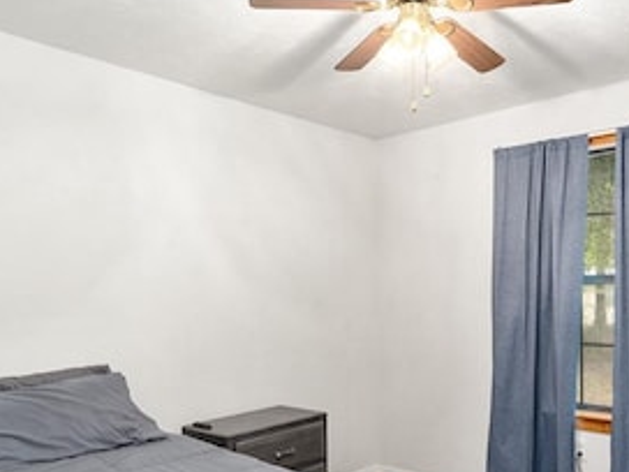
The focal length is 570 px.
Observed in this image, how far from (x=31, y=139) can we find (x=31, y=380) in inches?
44.1

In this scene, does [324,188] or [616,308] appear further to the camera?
[324,188]

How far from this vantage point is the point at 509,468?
3.22 meters

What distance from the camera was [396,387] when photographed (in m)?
4.14

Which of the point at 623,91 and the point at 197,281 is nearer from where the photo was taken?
the point at 623,91

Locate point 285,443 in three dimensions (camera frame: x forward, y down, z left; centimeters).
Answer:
(317, 116, 13)

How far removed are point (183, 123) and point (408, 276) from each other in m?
1.77

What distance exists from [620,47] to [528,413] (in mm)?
2070

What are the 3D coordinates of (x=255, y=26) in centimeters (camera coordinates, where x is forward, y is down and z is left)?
(272, -91, 21)

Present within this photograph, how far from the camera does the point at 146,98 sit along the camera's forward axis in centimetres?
344

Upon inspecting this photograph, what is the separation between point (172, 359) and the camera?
11.1 ft

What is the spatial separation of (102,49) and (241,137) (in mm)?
880

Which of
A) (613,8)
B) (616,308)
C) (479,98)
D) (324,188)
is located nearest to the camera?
(613,8)

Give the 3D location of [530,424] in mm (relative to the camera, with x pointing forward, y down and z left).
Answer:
(3129, 1135, -1305)

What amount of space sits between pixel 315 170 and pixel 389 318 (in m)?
1.21

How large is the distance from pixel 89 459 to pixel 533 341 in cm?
232

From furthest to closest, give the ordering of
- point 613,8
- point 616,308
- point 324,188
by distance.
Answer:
1. point 324,188
2. point 616,308
3. point 613,8

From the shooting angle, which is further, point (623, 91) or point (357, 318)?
point (357, 318)

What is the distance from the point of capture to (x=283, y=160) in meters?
3.93

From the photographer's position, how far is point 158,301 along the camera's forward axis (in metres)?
3.38

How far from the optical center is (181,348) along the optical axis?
11.2ft

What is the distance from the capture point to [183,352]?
343cm

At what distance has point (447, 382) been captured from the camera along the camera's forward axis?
149 inches
